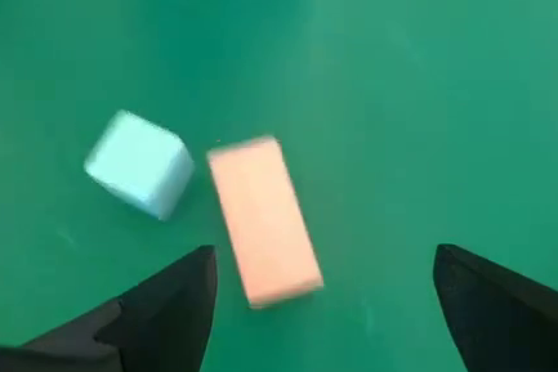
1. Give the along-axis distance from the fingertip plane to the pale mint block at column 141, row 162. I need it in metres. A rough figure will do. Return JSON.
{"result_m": 0.07}
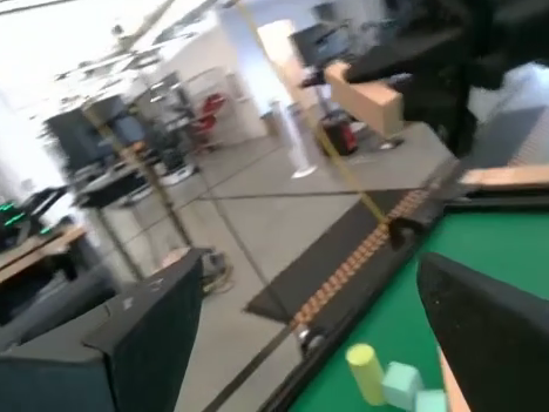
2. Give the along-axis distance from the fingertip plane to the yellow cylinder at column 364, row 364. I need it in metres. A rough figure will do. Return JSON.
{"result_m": 0.21}
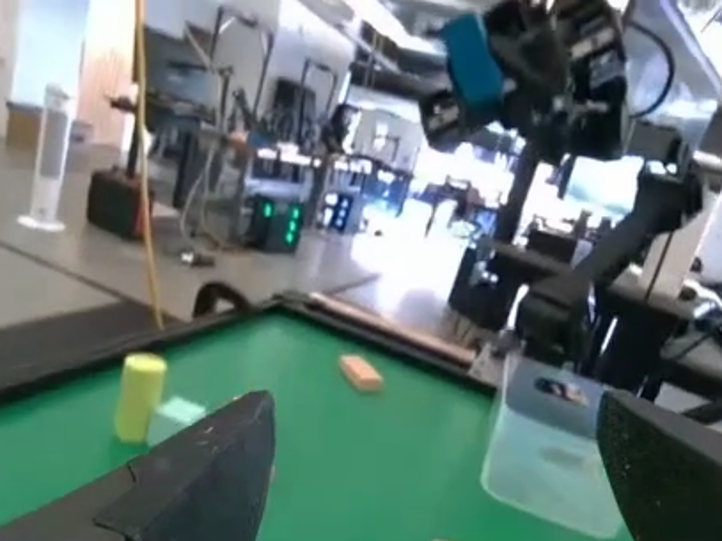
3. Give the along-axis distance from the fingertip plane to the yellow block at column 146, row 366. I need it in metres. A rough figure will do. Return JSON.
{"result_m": 0.28}
